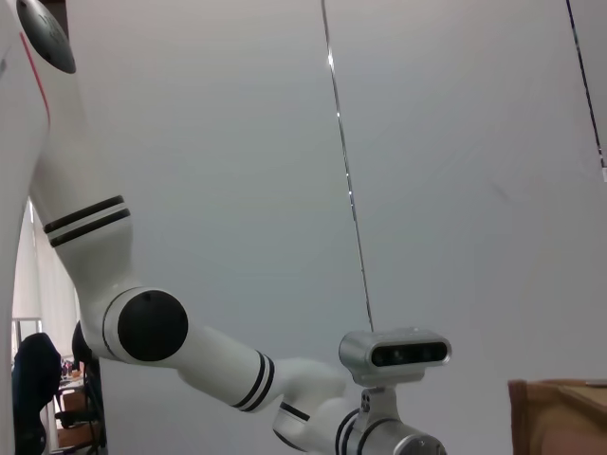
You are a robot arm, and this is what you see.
> I'd like to know which is nearer the camera: the spot at x=462, y=91 or the spot at x=49, y=47.
Comparing how far the spot at x=462, y=91 and the spot at x=49, y=47 are from the camera, the nearer is the spot at x=49, y=47.
> How far apart are the spot at x=499, y=59 and the spot at x=570, y=278 in real space, point to point?
The 3D distance between the spot at x=499, y=59 and the spot at x=570, y=278 comes to 0.348 metres.
> Camera distance of the spot at x=564, y=360?
The depth of the spot at x=564, y=360 is 0.833 metres.
> Where along the depth axis is the spot at x=193, y=173, counting from the camera?
The spot at x=193, y=173 is at a depth of 0.818 metres.
> Compute the depth of the spot at x=313, y=141 in camera coordinates.
The camera is separated from the spot at x=313, y=141 by 0.846 metres.
